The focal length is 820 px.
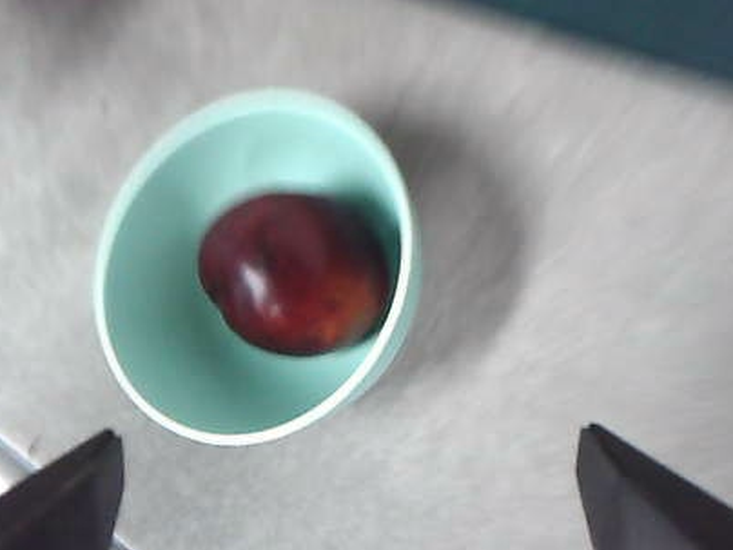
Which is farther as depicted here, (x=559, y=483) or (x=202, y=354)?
(x=202, y=354)

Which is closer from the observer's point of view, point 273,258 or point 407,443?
point 273,258

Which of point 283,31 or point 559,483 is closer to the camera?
point 559,483

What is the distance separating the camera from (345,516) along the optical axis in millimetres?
296

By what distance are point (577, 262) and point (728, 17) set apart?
9.8cm

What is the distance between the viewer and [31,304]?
374 millimetres

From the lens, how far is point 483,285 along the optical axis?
29.7cm

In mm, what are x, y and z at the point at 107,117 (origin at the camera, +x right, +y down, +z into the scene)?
(-123, -75, 385)

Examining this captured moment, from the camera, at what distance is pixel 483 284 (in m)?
0.297

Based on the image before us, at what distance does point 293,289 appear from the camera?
259mm

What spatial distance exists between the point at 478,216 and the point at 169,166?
114 millimetres

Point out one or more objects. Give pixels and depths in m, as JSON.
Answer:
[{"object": "bowl", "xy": [164, 324], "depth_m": 0.290}]

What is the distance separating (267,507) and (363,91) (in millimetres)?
169

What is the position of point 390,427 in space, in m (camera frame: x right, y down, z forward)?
(0.009, 0.055, 0.298)

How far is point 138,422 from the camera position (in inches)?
13.34

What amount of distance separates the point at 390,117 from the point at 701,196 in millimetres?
120

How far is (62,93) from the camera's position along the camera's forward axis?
0.399 metres

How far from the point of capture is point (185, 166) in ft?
0.956
